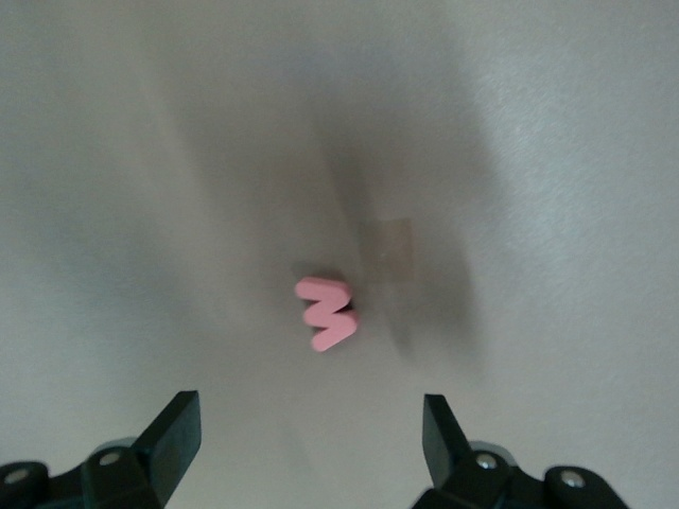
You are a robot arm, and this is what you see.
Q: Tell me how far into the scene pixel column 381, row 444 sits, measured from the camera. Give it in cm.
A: 21.5 cm from the camera.
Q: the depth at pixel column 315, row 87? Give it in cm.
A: 17.4 cm or so.
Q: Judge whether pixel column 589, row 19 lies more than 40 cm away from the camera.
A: No
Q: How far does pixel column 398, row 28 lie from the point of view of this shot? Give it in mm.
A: It's roughly 162 mm from the lens.
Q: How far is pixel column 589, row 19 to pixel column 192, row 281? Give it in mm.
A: Close to 205 mm.
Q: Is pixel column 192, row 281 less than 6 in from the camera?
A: No
